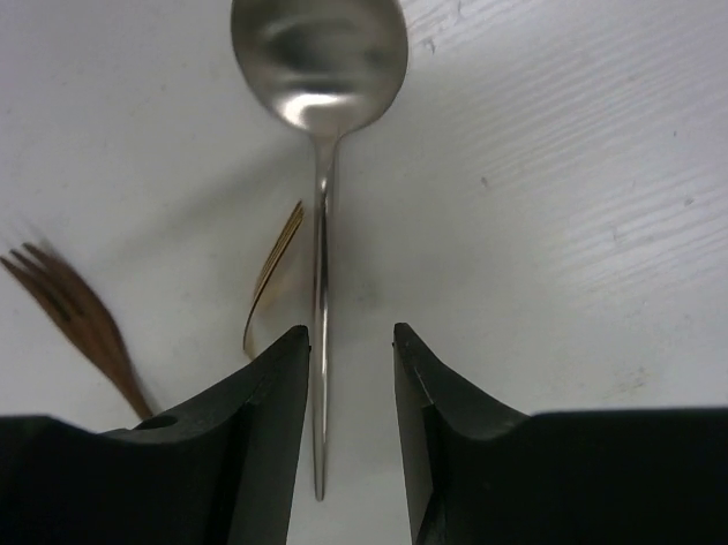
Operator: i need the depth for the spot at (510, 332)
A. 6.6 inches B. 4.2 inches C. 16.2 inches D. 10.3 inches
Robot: A
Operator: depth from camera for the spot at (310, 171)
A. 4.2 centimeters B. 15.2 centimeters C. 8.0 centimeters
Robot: B
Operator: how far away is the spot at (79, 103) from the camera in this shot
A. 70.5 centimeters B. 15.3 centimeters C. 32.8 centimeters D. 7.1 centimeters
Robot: B
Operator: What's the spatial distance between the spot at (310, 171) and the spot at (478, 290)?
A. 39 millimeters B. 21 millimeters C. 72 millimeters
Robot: C
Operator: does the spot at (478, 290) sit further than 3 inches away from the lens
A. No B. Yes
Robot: B
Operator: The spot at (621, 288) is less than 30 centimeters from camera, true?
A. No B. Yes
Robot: B
